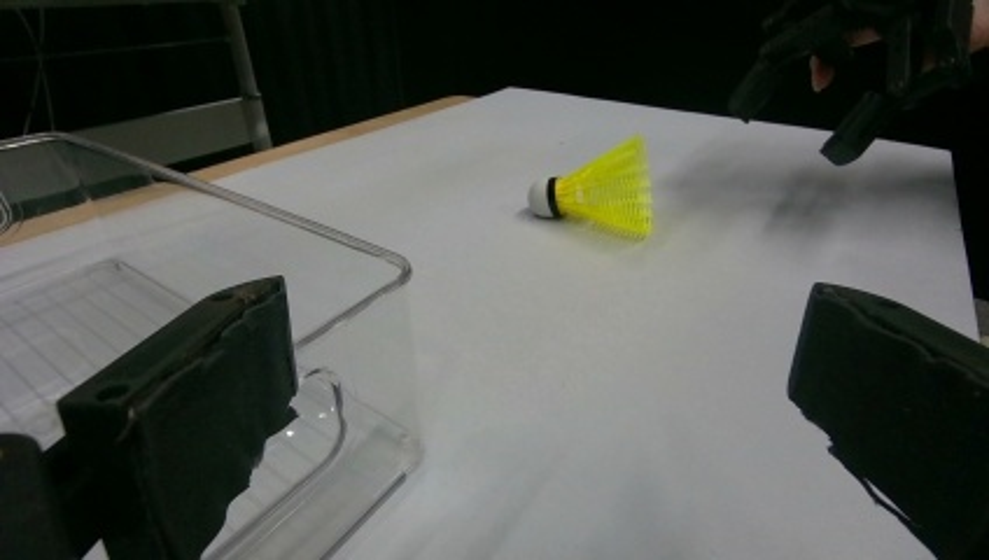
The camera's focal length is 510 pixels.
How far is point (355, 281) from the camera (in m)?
0.16
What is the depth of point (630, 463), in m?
0.18
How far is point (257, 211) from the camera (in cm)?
18.2
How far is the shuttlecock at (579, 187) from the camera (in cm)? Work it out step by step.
Physical size ≈ 7.6 cm
Endpoints: (532, 187), (649, 187)
Apparent size = 649 - 532 = 117 px
Depth = focal length · physical size / apparent size = 510 · 7.6 / 117 = 33.1 cm
